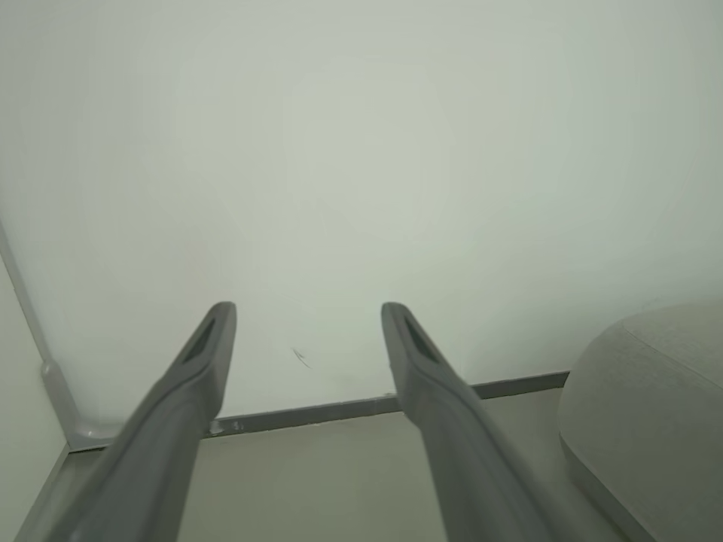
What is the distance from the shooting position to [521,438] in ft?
2.76

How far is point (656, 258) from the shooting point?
921 mm

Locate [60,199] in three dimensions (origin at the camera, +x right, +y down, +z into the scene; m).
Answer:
(-0.539, -0.132, 0.592)

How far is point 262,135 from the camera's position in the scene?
64.1 cm

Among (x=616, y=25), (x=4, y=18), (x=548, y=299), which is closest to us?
(x=4, y=18)

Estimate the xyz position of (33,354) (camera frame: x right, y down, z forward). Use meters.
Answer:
(-0.634, 0.162, 0.617)

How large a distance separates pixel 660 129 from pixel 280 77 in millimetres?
763

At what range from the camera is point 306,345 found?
2.607ft

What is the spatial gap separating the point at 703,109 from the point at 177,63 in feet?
3.35

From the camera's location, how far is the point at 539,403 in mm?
949

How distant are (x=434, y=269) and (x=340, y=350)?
0.884ft

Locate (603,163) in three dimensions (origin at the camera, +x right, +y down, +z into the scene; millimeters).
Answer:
(489, -218, 799)

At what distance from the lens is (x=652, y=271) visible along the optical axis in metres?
0.93

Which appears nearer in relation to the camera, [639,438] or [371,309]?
[639,438]

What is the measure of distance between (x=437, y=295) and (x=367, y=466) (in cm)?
39.5

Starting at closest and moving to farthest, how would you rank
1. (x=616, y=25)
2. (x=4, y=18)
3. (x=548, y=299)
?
1. (x=4, y=18)
2. (x=616, y=25)
3. (x=548, y=299)

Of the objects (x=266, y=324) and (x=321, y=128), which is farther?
(x=266, y=324)

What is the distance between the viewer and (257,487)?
69.2 cm

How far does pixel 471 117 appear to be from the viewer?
0.71 meters

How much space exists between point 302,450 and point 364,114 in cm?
70.3

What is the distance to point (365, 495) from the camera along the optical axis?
27.31 inches

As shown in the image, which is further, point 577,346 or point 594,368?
point 577,346

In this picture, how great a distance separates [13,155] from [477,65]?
82.9 centimetres
